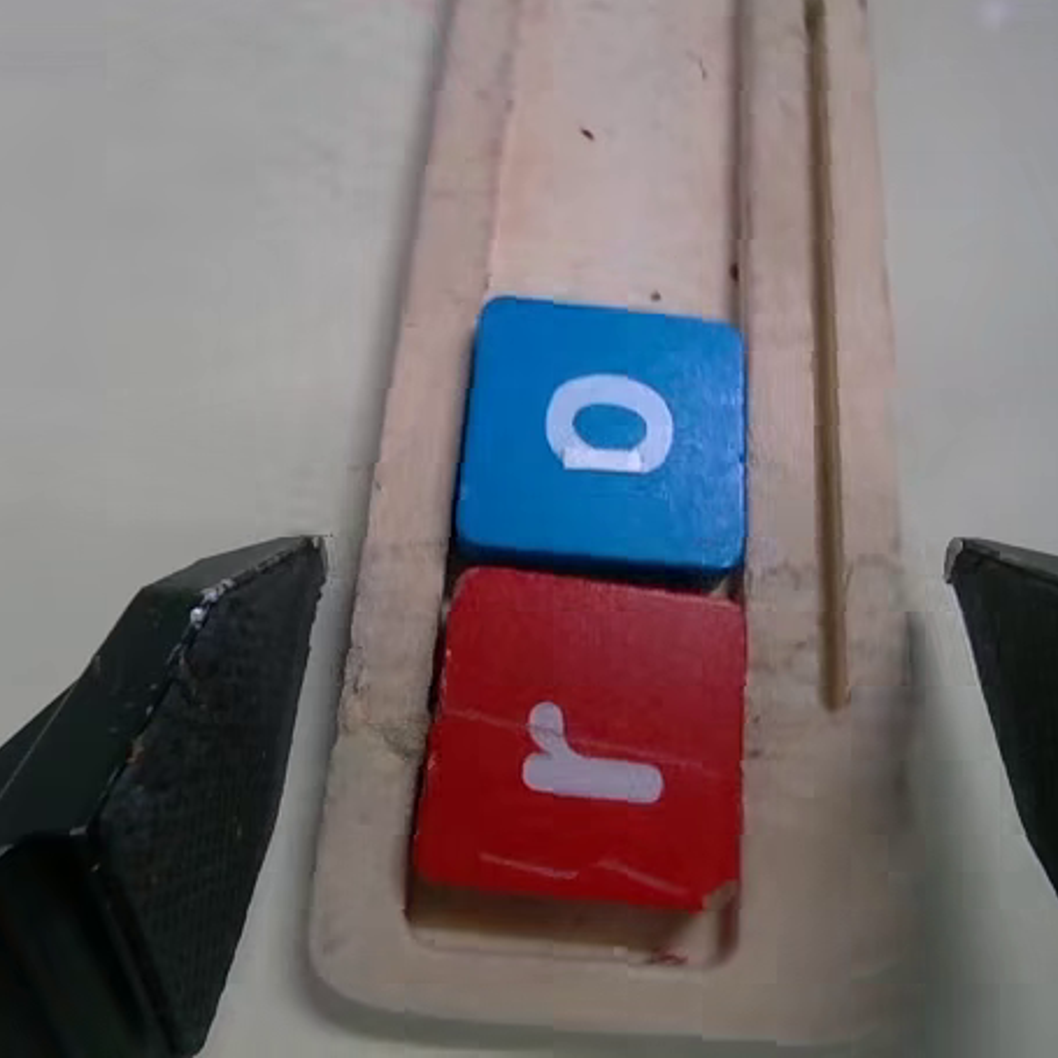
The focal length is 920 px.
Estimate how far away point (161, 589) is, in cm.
7.6
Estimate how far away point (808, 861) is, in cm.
9.4
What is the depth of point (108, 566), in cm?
9.5
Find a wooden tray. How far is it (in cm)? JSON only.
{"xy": [601, 82], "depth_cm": 12.7}
